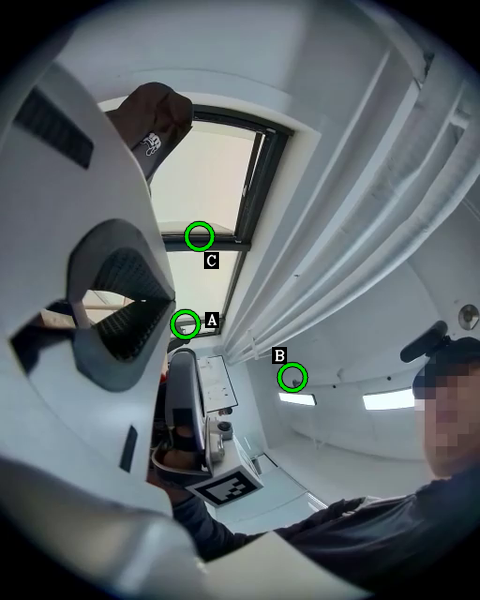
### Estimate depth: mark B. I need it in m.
About 2.75 meters.

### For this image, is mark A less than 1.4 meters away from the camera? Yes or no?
No.

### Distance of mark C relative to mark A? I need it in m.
About 1.78 meters.

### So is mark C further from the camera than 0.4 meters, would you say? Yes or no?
Yes.

